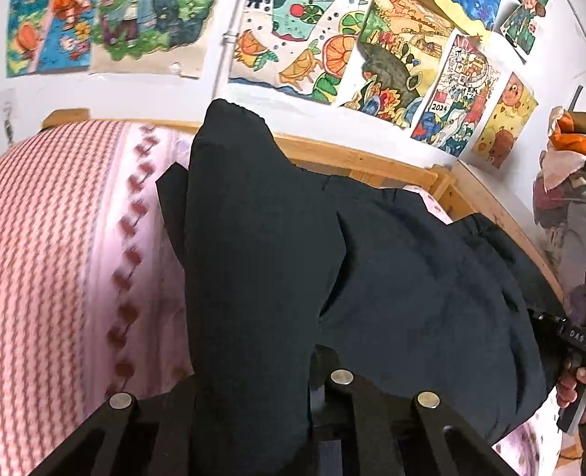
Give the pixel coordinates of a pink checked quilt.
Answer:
[0, 275]

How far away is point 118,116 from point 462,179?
3.304ft

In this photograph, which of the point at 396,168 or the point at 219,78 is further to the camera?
the point at 396,168

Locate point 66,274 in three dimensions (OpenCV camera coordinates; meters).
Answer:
(-0.181, 0.027, 0.175)

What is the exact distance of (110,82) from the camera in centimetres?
46.5

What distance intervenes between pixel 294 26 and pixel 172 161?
0.441 metres

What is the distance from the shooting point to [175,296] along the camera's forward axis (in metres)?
0.250

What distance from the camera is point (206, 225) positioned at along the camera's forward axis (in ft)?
0.387

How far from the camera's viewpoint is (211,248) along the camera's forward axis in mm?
113

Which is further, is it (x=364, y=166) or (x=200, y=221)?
(x=364, y=166)

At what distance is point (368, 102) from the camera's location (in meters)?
0.677

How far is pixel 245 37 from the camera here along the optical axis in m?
0.490

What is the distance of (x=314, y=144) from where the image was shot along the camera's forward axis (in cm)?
66.2

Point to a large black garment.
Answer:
(370, 262)

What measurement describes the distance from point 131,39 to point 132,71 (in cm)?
7.8

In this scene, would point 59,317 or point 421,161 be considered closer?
point 59,317

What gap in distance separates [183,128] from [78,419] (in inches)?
22.38

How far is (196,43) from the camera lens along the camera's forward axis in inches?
18.65

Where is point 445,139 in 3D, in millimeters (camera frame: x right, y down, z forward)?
(510, -331, 813)
